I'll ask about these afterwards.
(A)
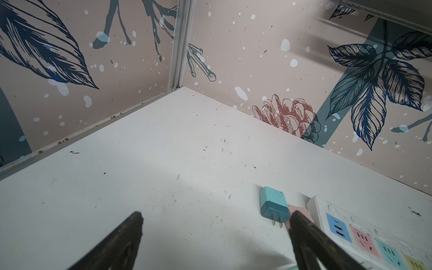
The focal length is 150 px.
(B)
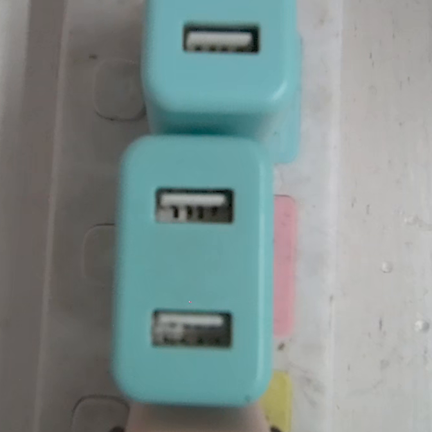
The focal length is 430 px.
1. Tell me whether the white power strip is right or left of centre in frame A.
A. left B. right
B.
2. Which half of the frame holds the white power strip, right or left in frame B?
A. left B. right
A.
